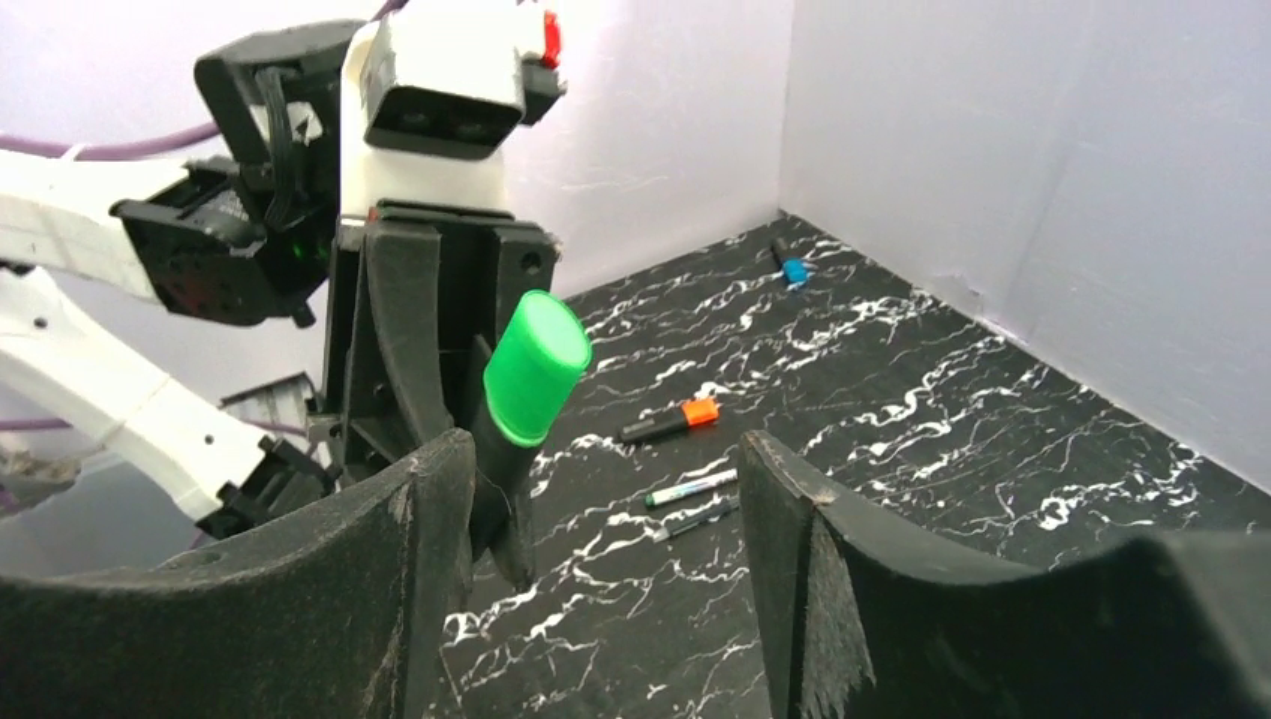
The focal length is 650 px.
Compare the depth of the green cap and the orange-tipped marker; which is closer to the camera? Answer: Should be the green cap.
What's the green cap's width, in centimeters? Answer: It measures about 2.3 centimetres.
